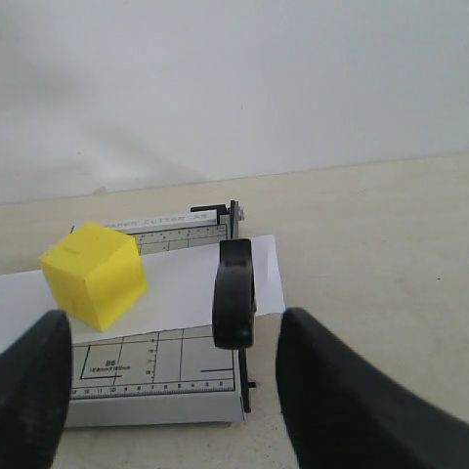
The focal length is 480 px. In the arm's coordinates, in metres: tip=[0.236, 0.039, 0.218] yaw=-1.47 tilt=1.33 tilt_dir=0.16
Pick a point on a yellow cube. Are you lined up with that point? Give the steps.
Yellow cube: at (94, 274)
Going straight down, the gripper lands: below the picture
Gap right in the picture ≈ -0.093 m
Gap up in the picture ≈ 0.206 m
Picture right, in the arm's axes = (cos(yaw), sin(yaw)) = (cos(-1.47), sin(-1.47)) = (0.101, -0.995)
Picture up, in the arm's axes = (-sin(yaw), cos(yaw)) = (0.995, 0.101)
Move = gap right * picture right + gap up * picture up = -0.093 * (0.101, -0.995) + 0.206 * (0.995, 0.101) = (0.196, 0.113) m
Goal = tip + move = (0.236, 0.039) + (0.196, 0.113) = (0.432, 0.152) m
Length of the move = sqrt(0.196^2 + 0.113^2) = 0.226 m
Lined up (within 0.02 m)? 0.226 >= 0.02, so no
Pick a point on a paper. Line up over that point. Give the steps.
Paper: at (176, 302)
Going straight down, the gripper lands: below the picture
Gap right in the picture ≈ -0.038 m
Gap up in the picture ≈ 0.222 m
Picture right, in the arm's axes = (cos(yaw), sin(yaw)) = (cos(-1.47), sin(-1.47)) = (0.101, -0.995)
Picture up, in the arm's axes = (-sin(yaw), cos(yaw)) = (0.995, 0.101)
Move = gap right * picture right + gap up * picture up = -0.038 * (0.101, -0.995) + 0.222 * (0.995, 0.101) = (0.217, 0.060) m
Goal = tip + move = (0.236, 0.039) + (0.217, 0.060) = (0.453, 0.099) m
Length of the move = sqrt(0.217^2 + 0.060^2) = 0.225 m
Lined up already (within 0.02 m)? 0.225 >= 0.02, so no
